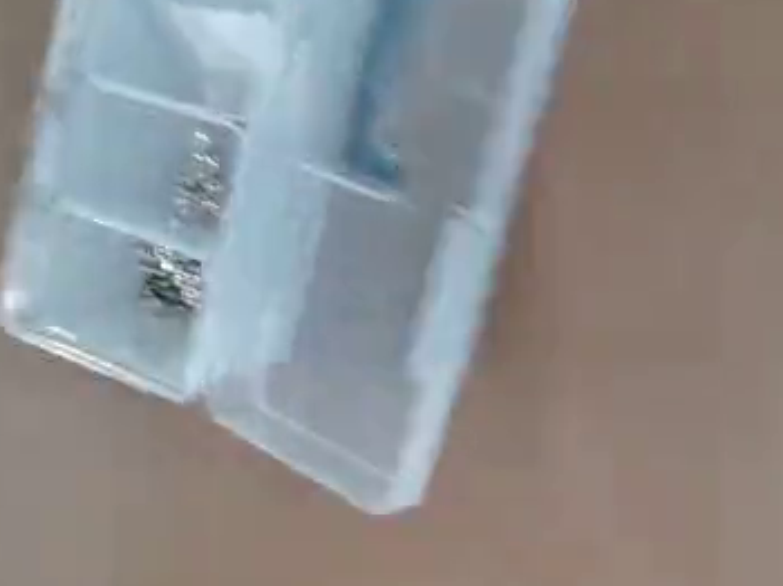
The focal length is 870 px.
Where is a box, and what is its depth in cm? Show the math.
Position in the image: (312, 142)
Edges: (51, 43), (520, 177)
Size in pixels = √((520 - 51)² + (177 - 43)²) = 488 px
Actual size ≈ 20.9 cm
Depth = focal length × actual size / size in pixels = 870 × 20.9 / 488 = 37.3 cm
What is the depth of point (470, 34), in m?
0.344
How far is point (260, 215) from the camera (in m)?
0.347
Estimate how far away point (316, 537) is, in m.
0.462
